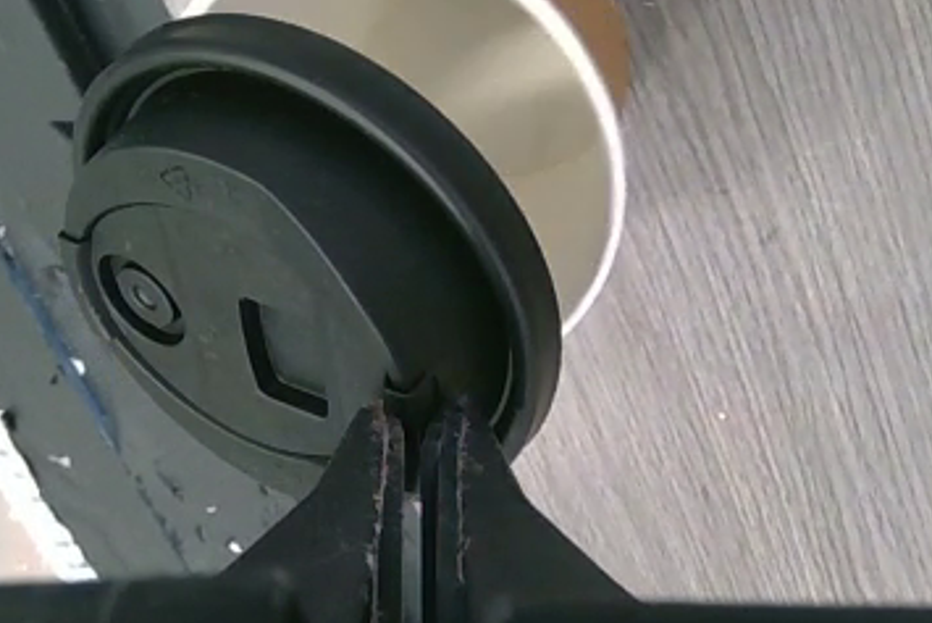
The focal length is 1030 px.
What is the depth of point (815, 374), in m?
0.276
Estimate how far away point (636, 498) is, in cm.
31.3
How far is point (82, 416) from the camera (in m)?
0.366
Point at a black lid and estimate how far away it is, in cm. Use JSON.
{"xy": [292, 243], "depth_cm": 13.3}
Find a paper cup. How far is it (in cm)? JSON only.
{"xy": [489, 17], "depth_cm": 16.9}
